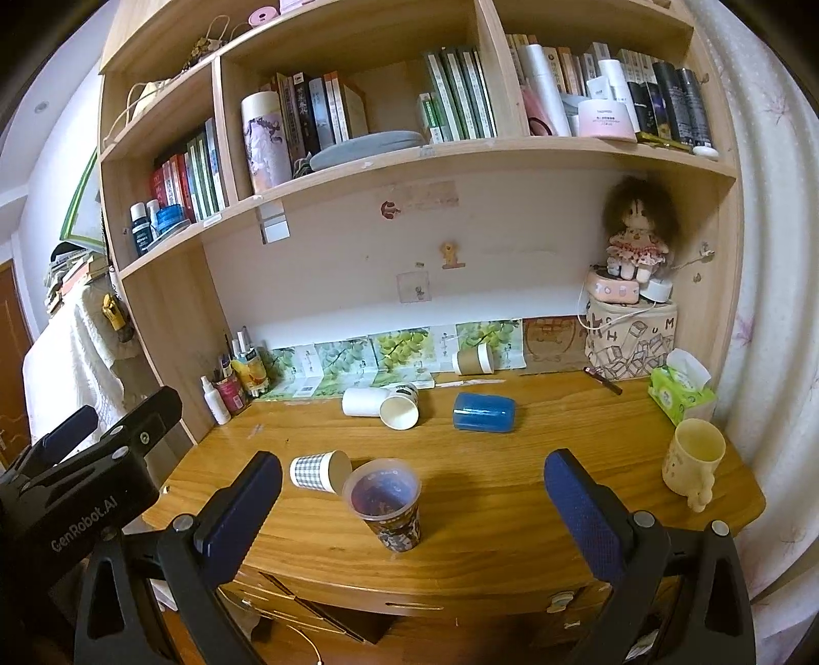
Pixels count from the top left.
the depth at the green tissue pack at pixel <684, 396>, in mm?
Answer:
About 395 mm
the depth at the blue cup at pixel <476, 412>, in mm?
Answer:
About 522 mm
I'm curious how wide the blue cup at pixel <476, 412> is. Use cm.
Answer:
About 6.2 cm
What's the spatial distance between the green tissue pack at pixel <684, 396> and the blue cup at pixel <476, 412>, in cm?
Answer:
About 38.3 cm
